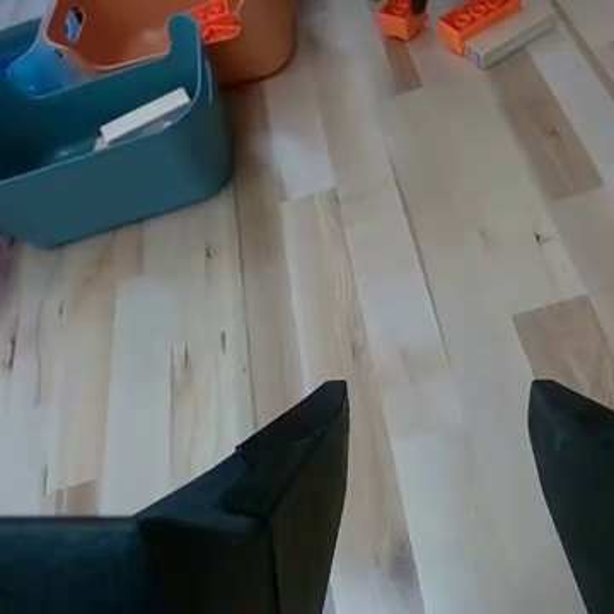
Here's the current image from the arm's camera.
Measured only along the gripper's pointing direction, how far away from the fingertips is the teal tray at pixel (50, 190)?
Answer:
Roughly 0.291m.
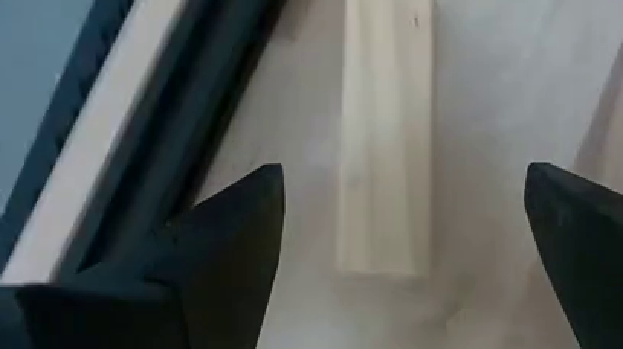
Measured only along the gripper's pointing direction, how far away from the fingertips is the pale tan wooden block at pixel (387, 95)?
Answer:
Roughly 0.020m.
